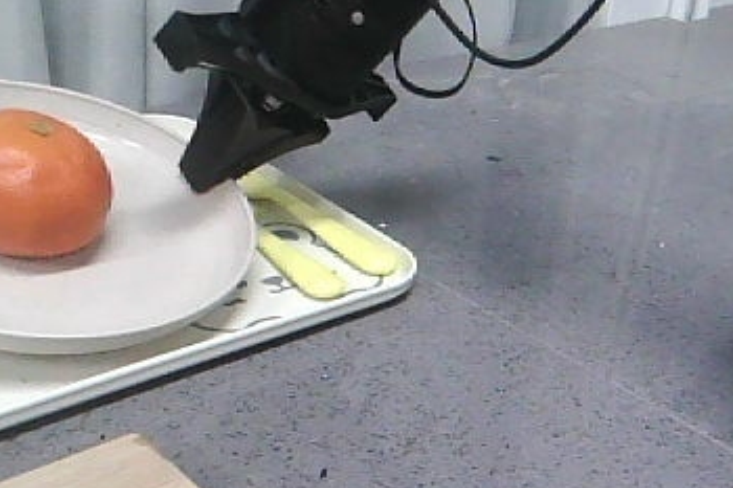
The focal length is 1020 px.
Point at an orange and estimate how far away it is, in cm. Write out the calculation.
Position in the image: (24, 183)
Opposite edges: (24, 109), (24, 256)
Apparent size = 256 - 109 = 147 px
True size ≈ 6.7 cm
Depth = focal length * true size / apparent size = 1020 * 6.7 / 147 = 46.5 cm
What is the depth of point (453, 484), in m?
0.424
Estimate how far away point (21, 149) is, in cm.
45.9
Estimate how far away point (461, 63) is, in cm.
92.7
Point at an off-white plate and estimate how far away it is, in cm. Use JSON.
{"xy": [172, 252], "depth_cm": 52.8}
